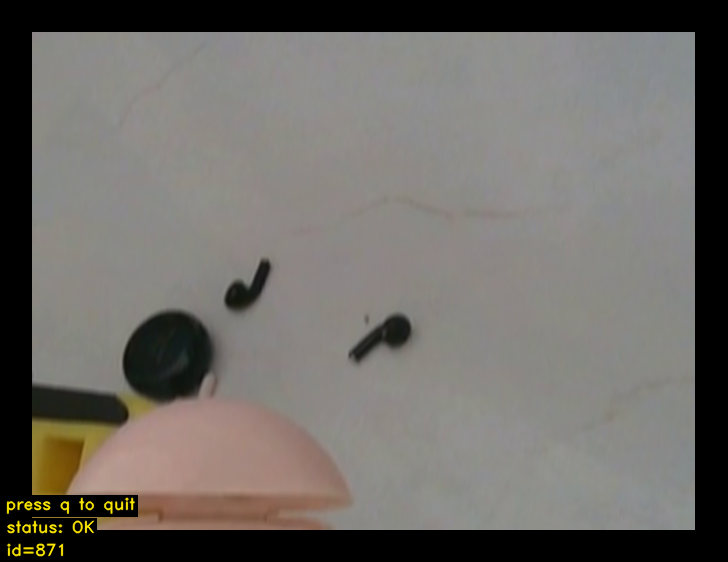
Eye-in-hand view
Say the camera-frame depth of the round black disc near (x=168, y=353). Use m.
Roughly 0.359m.
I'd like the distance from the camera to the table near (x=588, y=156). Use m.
About 0.362m from the camera.
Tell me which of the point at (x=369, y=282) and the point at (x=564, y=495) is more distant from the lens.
The point at (x=369, y=282) is further away.
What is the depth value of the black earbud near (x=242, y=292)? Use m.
Somewhere near 0.378m.
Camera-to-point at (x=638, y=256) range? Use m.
It's roughly 0.329m from the lens.
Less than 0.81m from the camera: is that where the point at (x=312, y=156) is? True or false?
true
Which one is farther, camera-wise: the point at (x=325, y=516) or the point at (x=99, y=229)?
The point at (x=99, y=229), I'd say.
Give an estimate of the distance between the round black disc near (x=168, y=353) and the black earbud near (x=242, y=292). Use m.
It's about 0.050m.
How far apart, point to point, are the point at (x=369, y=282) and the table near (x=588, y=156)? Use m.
Somewhere around 0.120m.
